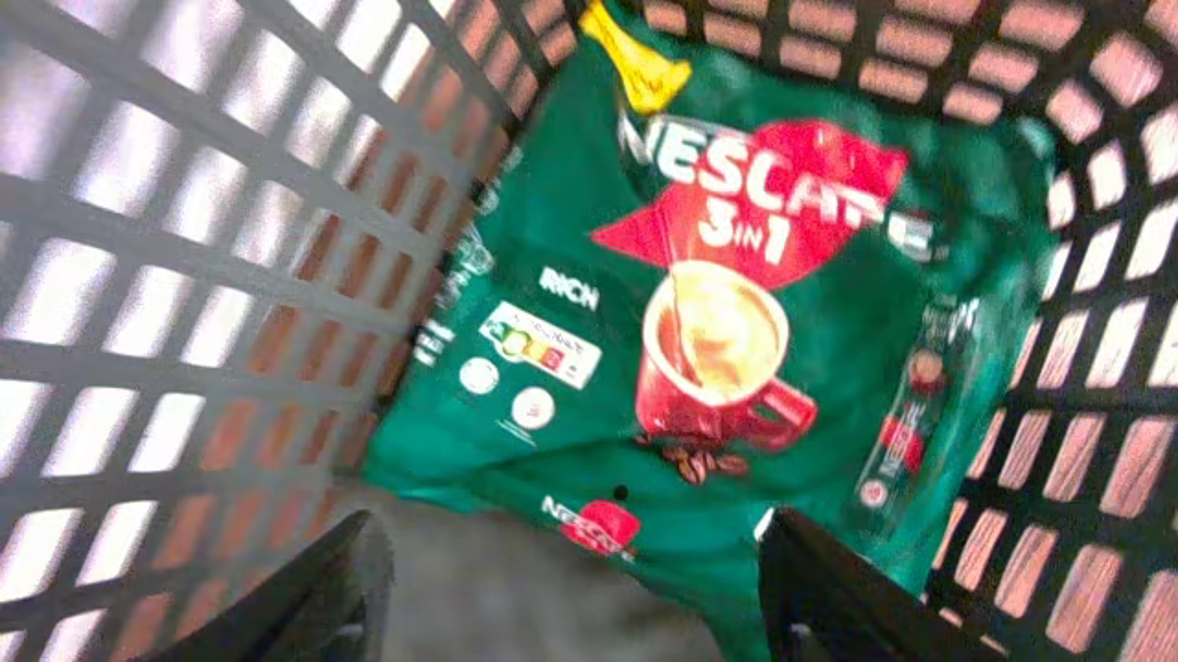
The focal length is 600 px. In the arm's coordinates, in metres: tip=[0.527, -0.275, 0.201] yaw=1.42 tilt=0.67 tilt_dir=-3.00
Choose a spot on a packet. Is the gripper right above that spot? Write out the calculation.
Packet: at (739, 315)
Where the gripper would land: (663, 488)
Offset right in the picture ≈ 0.027 m
Offset up in the picture ≈ 0.060 m
Picture right, in the arm's axes = (cos(yaw), sin(yaw)) = (cos(1.42), sin(1.42)) = (0.150, 0.989)
Picture up, in the arm's axes = (-sin(yaw), cos(yaw)) = (-0.989, 0.150)
Move = offset right * picture right + offset up * picture up = 0.027 * (0.150, 0.989) + 0.060 * (-0.989, 0.150) = (-0.055, 0.036) m
Goal = tip + move = (0.527, -0.275) + (-0.055, 0.036) = (0.472, -0.239) m
Length of the move = sqrt((-0.055)^2 + 0.036^2) = 0.066 m
Lined up (within 0.02 m)? 0.066 >= 0.02, so no
